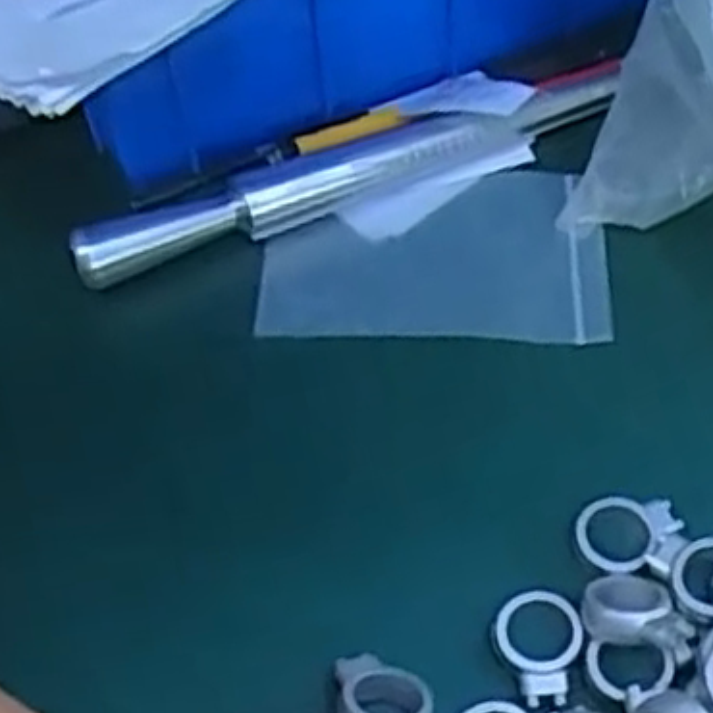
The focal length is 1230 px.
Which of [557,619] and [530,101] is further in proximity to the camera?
[530,101]

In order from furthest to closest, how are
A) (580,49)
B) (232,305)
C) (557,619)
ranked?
(580,49), (232,305), (557,619)

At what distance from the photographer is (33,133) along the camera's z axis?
49.8cm

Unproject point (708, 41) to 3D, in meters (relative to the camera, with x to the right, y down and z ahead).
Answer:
(0.105, -0.094, 0.365)

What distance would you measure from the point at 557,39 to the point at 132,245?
0.195 meters

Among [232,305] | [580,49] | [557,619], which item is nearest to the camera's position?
[557,619]

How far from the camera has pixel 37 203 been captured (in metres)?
0.504

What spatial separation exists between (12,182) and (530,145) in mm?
206

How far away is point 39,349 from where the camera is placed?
0.496 m

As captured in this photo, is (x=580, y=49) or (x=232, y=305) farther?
(x=580, y=49)

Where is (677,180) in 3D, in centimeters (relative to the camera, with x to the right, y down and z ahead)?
(11.5, -6.3, 43.6)

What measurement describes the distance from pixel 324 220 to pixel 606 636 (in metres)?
0.197

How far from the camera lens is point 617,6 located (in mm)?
499

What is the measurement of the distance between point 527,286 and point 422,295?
38 millimetres

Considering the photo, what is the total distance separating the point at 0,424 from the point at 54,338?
40 mm

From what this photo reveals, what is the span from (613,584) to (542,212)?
0.155 metres

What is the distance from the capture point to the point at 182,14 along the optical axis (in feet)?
1.270

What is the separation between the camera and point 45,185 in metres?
0.504

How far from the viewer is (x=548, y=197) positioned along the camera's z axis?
1.524 feet

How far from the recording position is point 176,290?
0.467 m

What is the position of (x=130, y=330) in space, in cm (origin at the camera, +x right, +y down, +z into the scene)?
(-8.4, -0.9, 47.6)

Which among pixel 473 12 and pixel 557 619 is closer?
pixel 557 619

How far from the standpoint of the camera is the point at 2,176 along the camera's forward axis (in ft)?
1.670
